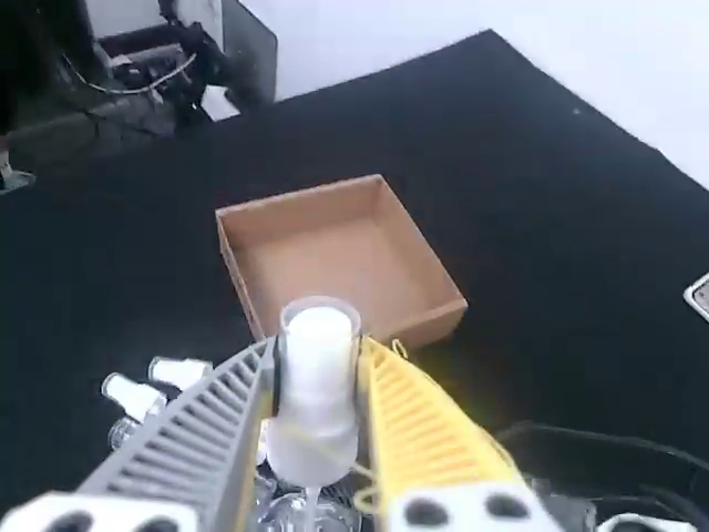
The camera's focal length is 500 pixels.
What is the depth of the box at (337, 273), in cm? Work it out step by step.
Actual size ≈ 16.9 cm
Edge pixels: (238, 296), (433, 252)
Size in pixels = √((433 − 238)² + (296 − 252)²) = 200 px
Distance = focal length × actual size ÷ size in pixels = 500 × 16.9 ÷ 200 = 42.2 cm
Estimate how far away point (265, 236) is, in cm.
45.2
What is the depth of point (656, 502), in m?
0.360
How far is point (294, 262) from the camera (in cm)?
46.1
